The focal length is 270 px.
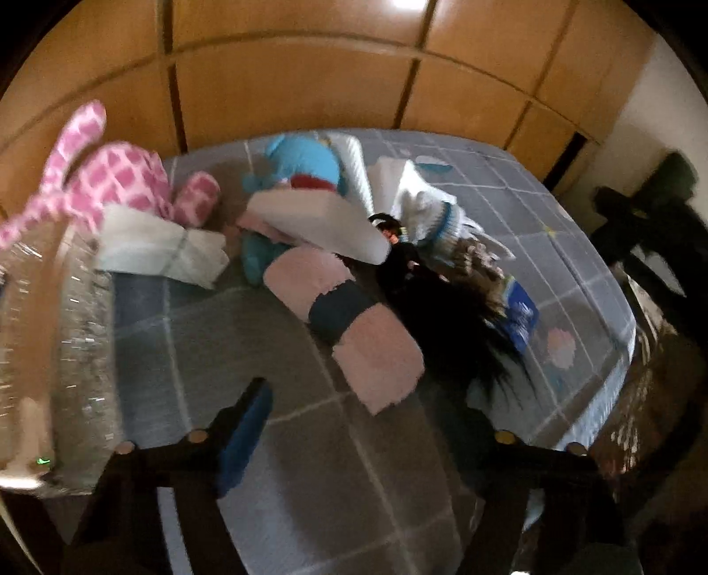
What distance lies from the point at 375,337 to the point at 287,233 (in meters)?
0.091

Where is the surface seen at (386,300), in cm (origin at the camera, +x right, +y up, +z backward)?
(3.0, 0.7, -22.6)

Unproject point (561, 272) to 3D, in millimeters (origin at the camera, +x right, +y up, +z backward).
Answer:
(308, 53, -309)

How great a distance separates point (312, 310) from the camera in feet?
0.609

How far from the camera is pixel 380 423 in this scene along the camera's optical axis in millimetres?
174

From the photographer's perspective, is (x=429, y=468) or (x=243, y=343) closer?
(x=429, y=468)

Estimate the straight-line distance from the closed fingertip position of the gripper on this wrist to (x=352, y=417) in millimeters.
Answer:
58

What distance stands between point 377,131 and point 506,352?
40.3 centimetres

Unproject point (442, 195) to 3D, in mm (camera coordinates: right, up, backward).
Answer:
(107, 134, -290)

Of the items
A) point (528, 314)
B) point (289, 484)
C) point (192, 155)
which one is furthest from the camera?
point (192, 155)

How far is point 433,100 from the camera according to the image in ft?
1.320

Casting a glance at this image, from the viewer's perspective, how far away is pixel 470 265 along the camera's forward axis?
0.825ft

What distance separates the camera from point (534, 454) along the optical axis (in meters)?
0.061

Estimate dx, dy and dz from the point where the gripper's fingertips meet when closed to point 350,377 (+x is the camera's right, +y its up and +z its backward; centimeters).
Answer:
(0.0, -0.9, -4.0)

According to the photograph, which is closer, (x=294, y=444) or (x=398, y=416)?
(x=294, y=444)

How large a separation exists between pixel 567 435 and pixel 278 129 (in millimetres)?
563

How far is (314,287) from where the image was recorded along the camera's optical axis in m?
0.183

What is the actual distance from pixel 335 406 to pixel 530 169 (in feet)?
3.264

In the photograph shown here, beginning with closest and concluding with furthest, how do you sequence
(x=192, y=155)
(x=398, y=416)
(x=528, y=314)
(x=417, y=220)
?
(x=398, y=416) → (x=528, y=314) → (x=417, y=220) → (x=192, y=155)

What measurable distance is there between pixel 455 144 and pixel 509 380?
451mm

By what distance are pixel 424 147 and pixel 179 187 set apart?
38.0 centimetres

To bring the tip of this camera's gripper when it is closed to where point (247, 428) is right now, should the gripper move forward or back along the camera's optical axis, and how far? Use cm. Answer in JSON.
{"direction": "back", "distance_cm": 5.0}

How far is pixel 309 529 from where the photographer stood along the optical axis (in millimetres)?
128

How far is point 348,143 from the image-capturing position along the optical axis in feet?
0.741

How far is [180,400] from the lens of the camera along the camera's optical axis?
6.12 inches

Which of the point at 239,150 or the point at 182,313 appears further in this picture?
the point at 239,150

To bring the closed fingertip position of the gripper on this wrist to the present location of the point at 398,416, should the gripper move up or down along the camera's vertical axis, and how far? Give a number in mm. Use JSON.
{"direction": "down", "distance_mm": 41}
